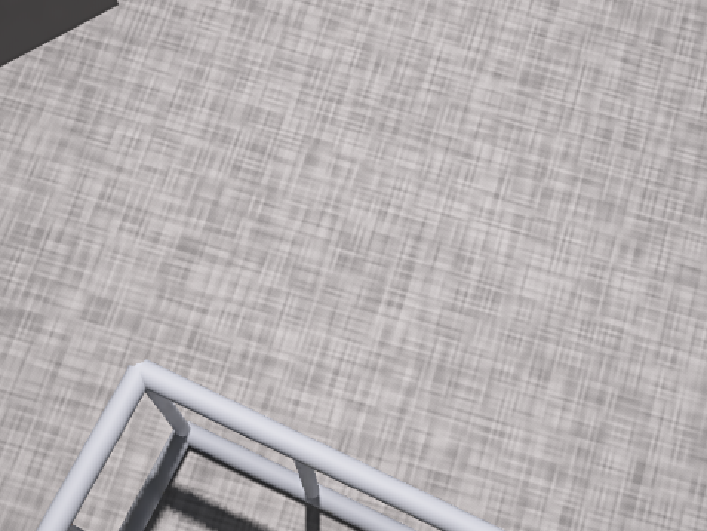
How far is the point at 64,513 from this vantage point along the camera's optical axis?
34.4 cm

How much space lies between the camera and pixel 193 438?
1.439 ft

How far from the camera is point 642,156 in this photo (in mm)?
479

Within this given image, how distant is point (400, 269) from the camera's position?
46.6 centimetres

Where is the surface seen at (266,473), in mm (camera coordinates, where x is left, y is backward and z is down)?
(30, -435, 71)

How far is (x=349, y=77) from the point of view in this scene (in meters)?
0.490

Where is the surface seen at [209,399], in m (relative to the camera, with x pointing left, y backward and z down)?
(0.039, -0.353, 0.037)

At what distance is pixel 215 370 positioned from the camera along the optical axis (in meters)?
0.455

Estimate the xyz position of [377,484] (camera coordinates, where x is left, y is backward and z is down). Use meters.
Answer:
(-0.006, -0.345, 0.059)

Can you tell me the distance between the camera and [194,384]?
0.356 meters

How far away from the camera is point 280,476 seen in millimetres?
434

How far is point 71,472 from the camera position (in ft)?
1.143
